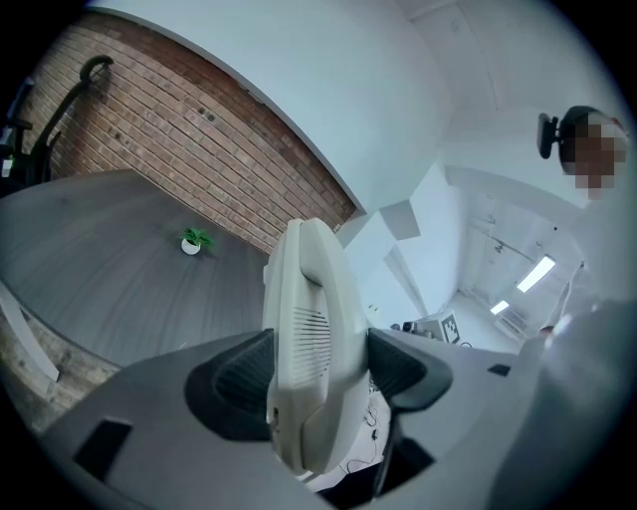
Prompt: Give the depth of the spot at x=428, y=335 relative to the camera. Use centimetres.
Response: about 20.3 cm

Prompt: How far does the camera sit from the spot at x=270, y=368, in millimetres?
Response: about 77 mm

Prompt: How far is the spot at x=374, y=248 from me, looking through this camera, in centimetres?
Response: about 109.5 cm

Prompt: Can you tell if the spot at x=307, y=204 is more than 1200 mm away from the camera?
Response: no

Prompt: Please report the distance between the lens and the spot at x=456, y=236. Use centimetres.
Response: about 190.0 cm

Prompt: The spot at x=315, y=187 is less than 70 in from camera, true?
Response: yes

